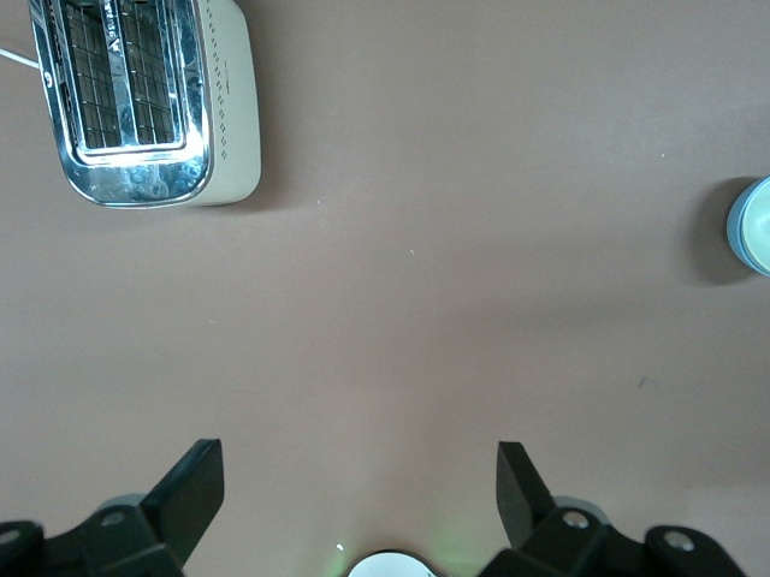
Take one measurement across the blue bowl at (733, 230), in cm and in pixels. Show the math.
Physical size ≈ 9.7 cm
Opposite edges: (748, 186), (748, 267)
Size in the image = 267 − 186 = 81 px
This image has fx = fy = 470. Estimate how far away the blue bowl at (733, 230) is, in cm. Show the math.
Distance = focal length × physical size ÷ size in the image = 470 × 9.7 ÷ 81 = 56.3 cm
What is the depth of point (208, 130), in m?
0.440
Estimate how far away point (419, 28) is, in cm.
56.8
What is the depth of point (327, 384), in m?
0.665
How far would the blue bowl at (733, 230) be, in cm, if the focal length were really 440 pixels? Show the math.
Distance = focal length × physical size ÷ size in the image = 440 × 9.7 ÷ 81 = 52.7 cm
